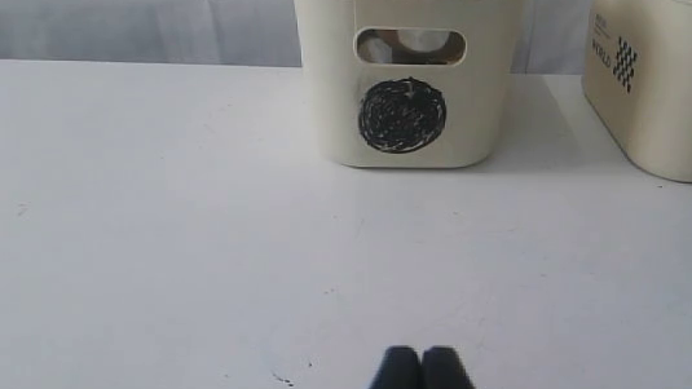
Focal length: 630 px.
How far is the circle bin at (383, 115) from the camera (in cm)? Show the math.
Physical size ~ 15.4 cm
Edges: (303, 54), (512, 54)
Apparent size = 512 - 303 = 209 px
Distance from the camera = focal length * physical size / apparent size = 630 * 15.4 / 209 = 46.4 cm
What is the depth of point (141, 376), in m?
0.329
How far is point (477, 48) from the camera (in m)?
0.450
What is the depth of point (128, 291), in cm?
38.5
